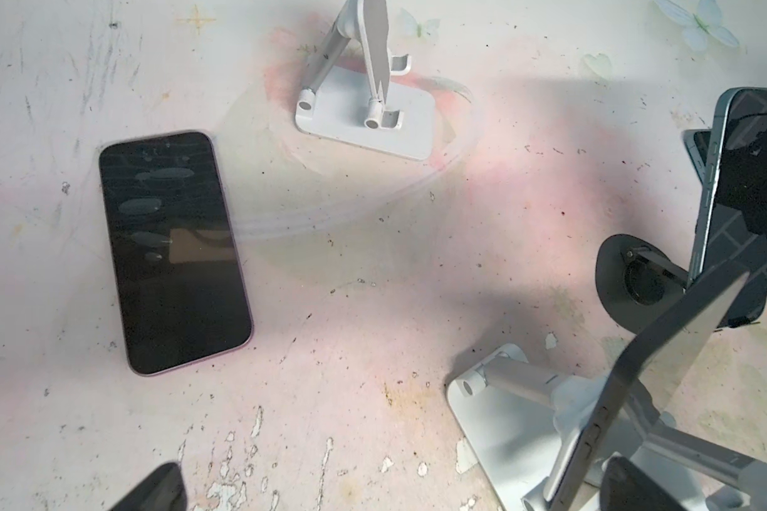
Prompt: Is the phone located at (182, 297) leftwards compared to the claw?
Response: yes

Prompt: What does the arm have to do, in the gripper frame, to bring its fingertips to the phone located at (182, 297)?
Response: left 12.7cm, then down 6.4cm, then forward 16.1cm

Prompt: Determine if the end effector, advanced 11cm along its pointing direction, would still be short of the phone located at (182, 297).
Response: yes

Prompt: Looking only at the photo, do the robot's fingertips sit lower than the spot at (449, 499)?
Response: no

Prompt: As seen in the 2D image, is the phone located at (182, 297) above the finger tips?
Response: yes

